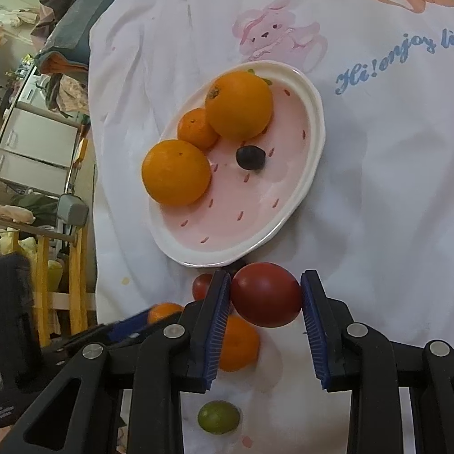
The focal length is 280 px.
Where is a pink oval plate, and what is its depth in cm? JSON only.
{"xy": [274, 227], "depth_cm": 18.0}
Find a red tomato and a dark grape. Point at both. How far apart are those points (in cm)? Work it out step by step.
Red tomato: at (266, 300), depth: about 10.9 cm
Dark grape: at (251, 158), depth: about 22.2 cm
Gap in the image plane: about 7.9 cm
Depth gap = 22.2 - 10.9 = 11.3 cm
Straight-line distance = sqrt(gap in the image plane^2 + depth gap^2) = sqrt(7.9^2 + 11.3^2) = 13.8 cm
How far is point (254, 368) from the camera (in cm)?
18.7
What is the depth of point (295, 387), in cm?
16.0
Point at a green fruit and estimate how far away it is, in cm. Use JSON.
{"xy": [219, 417], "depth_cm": 16.7}
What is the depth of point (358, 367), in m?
0.065
